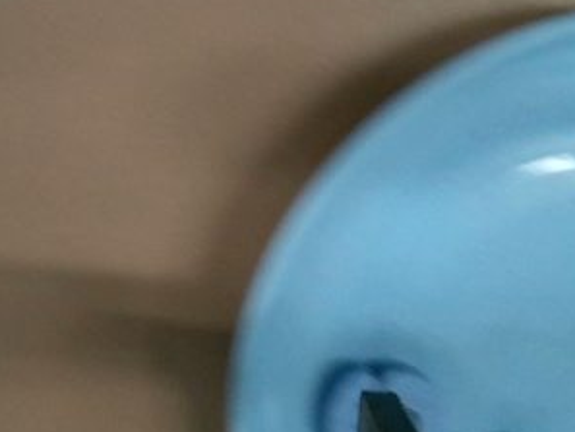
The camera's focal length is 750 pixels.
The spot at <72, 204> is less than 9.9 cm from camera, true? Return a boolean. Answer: False
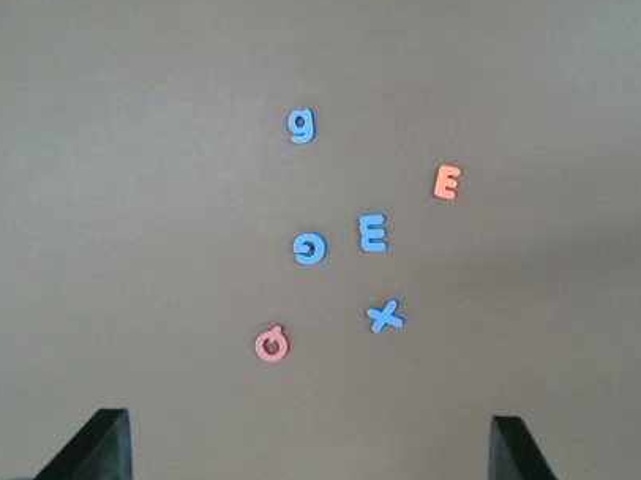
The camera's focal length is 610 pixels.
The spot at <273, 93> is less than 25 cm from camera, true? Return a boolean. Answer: False
